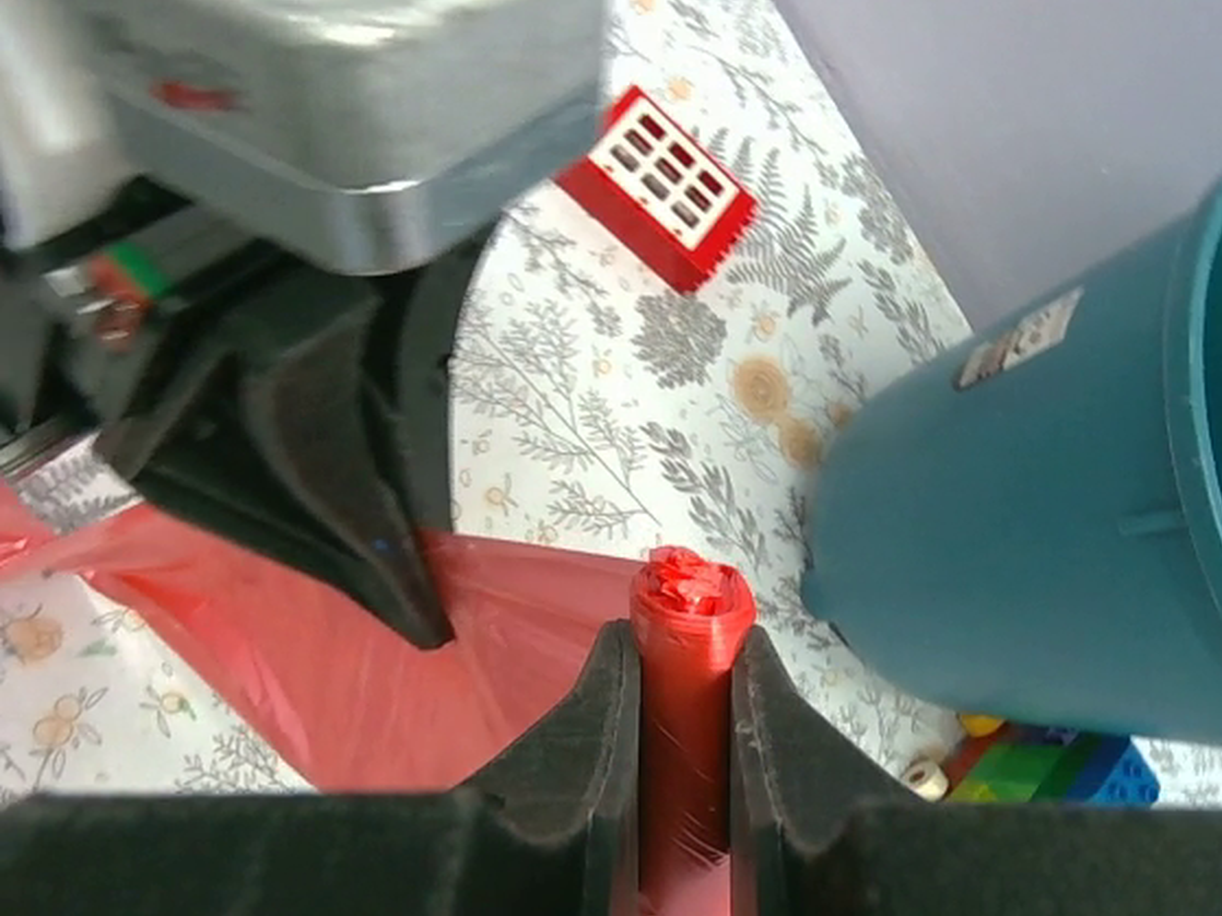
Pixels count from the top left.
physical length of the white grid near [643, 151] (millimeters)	74
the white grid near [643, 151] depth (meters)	0.469
